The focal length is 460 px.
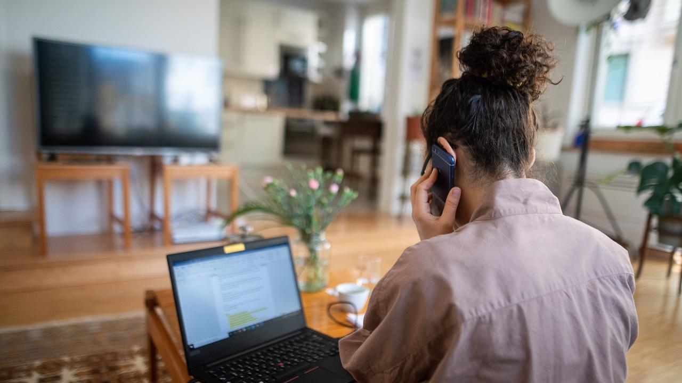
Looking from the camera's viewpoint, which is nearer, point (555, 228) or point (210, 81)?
point (555, 228)

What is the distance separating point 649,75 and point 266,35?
479 centimetres

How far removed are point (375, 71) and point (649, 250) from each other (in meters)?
4.31

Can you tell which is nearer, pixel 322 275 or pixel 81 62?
pixel 322 275

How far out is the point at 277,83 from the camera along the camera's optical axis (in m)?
7.11

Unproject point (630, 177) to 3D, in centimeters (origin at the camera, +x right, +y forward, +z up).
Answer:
(228, 361, 11)

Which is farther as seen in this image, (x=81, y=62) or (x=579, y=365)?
(x=81, y=62)

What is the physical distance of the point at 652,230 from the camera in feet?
9.20

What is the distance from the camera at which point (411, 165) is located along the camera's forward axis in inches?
167

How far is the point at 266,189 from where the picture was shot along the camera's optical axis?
145 cm

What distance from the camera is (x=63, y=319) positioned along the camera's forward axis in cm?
215

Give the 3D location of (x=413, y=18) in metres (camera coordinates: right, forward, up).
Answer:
(0.66, 4.20, 1.59)

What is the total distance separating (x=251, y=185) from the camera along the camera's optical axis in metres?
5.21

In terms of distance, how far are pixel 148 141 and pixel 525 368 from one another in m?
2.94

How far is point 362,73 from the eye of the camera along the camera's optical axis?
670cm

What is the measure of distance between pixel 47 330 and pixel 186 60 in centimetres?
186

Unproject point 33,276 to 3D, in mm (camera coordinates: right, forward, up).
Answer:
(-1582, 2350, -437)

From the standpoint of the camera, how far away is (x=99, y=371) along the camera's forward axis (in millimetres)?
1718

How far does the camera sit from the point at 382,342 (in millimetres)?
618

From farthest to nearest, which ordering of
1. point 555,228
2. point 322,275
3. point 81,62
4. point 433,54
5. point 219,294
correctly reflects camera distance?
point 433,54 → point 81,62 → point 322,275 → point 219,294 → point 555,228

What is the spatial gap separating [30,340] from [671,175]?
3.50 m

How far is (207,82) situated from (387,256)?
1.76 meters

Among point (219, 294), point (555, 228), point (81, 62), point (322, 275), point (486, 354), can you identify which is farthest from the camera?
point (81, 62)
